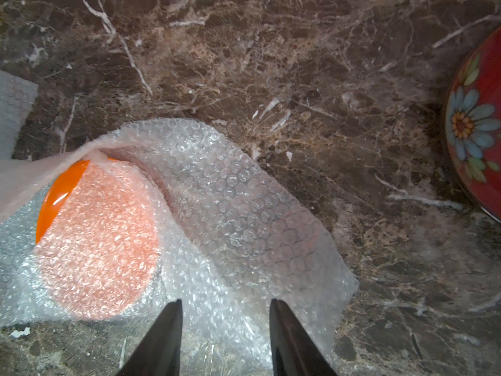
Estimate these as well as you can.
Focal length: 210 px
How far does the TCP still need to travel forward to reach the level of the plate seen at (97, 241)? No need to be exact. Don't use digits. ten centimetres
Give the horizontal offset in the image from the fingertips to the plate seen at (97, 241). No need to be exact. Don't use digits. left by twelve centimetres
